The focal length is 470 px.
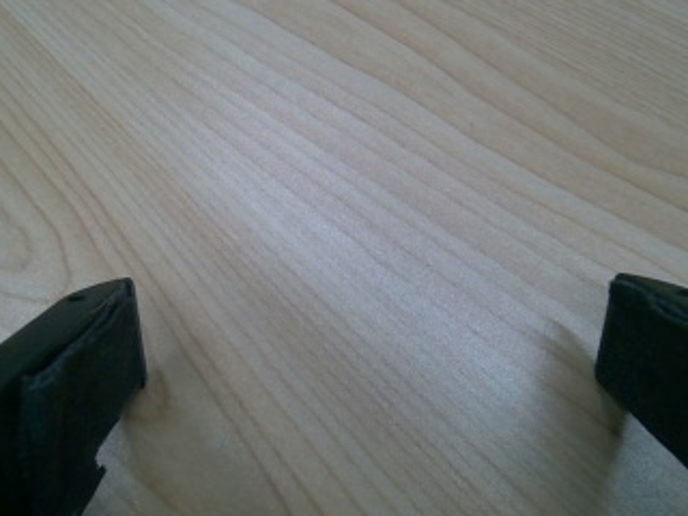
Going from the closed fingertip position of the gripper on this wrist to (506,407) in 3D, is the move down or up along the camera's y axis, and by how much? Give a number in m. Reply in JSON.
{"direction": "down", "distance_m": 0.023}

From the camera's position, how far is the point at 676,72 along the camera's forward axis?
5.46 inches

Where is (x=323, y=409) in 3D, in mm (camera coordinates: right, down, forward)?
(-4, 30, 92)

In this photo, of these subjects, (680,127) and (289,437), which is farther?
(680,127)

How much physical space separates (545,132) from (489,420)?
78mm

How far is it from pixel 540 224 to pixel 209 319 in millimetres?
80

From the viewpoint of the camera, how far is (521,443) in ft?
0.30

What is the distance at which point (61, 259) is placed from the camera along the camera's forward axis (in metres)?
0.10

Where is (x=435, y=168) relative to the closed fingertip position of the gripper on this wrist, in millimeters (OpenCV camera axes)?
(19, -29, 7)

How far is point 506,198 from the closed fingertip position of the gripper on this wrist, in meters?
0.04

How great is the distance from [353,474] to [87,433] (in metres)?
0.05

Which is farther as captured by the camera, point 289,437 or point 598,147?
point 598,147

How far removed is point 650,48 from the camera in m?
0.14

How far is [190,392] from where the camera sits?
0.303 feet

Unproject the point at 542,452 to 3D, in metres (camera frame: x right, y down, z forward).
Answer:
(0.038, 0.037, 0.090)

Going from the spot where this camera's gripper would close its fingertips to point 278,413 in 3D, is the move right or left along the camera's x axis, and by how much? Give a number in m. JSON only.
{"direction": "left", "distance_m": 0.017}

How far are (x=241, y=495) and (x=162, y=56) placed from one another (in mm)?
121

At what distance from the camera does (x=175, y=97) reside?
129 millimetres

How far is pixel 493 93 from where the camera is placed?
13.2cm

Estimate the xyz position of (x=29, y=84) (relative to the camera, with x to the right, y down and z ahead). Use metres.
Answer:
(-0.090, -0.050, 0.130)

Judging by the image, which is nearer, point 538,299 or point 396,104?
point 538,299

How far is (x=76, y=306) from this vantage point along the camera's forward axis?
0.230ft

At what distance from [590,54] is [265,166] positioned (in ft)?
0.34

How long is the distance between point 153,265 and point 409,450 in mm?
68

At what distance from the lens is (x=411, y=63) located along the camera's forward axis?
13.7 centimetres
